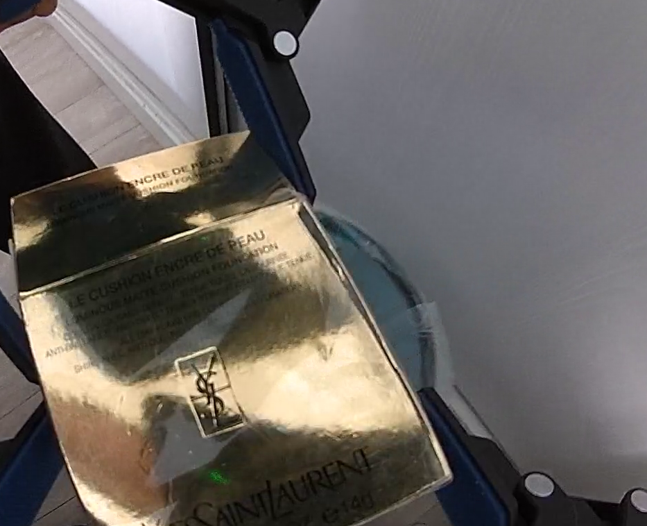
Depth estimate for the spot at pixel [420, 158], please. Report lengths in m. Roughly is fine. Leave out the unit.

0.36

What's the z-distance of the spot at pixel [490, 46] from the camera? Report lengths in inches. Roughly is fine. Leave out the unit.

9

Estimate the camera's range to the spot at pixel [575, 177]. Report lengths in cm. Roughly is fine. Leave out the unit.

23

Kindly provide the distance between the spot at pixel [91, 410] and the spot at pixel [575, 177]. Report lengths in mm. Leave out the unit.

277

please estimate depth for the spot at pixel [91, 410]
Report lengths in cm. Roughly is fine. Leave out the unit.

7

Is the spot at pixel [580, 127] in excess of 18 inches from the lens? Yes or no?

No

